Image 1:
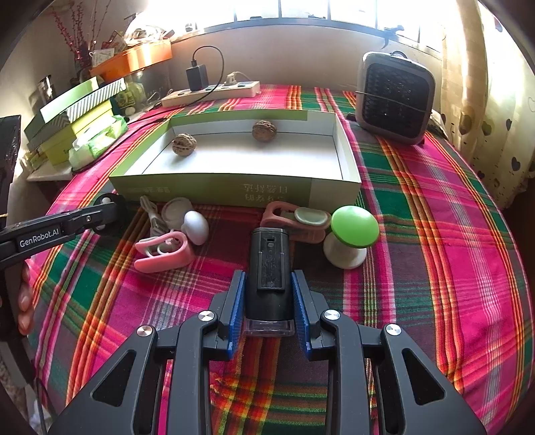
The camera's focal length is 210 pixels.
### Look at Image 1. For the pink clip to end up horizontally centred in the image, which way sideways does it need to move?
right

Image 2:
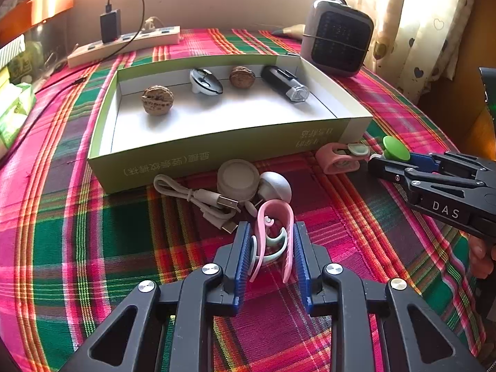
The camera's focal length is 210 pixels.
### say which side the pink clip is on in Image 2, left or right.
right

